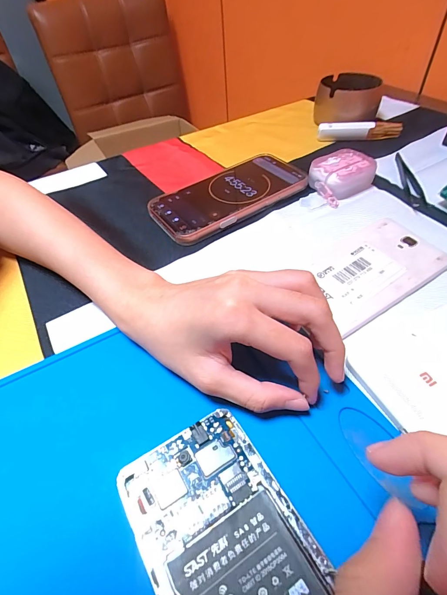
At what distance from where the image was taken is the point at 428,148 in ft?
1.336

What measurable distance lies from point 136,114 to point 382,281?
1.178m

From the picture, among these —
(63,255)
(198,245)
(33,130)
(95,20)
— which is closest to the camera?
(63,255)

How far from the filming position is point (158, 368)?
220 mm

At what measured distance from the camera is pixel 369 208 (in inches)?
12.62

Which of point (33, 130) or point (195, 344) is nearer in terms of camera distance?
point (195, 344)

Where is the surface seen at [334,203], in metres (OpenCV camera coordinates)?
(0.116, -0.098, 0.337)

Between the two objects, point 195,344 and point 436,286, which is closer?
point 195,344

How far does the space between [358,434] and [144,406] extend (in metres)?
0.131

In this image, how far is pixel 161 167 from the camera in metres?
0.419

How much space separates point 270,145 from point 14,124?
3.396 feet

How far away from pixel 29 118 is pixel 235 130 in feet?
3.212

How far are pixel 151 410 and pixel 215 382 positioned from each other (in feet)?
0.170

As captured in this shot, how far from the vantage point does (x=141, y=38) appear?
1038 millimetres

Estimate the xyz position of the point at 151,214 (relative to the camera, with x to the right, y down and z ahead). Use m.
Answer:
(-0.075, -0.088, 0.340)

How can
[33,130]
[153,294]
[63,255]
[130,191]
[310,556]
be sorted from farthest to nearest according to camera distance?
[33,130] > [130,191] > [63,255] > [153,294] > [310,556]

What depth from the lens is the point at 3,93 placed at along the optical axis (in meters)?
1.037

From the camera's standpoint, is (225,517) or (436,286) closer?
(225,517)

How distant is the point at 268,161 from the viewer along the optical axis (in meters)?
0.379

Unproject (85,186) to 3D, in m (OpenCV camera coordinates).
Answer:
(-0.171, -0.138, 0.403)

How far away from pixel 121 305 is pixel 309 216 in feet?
0.688

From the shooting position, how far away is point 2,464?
0.626ft

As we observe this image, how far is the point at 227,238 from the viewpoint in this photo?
313 mm
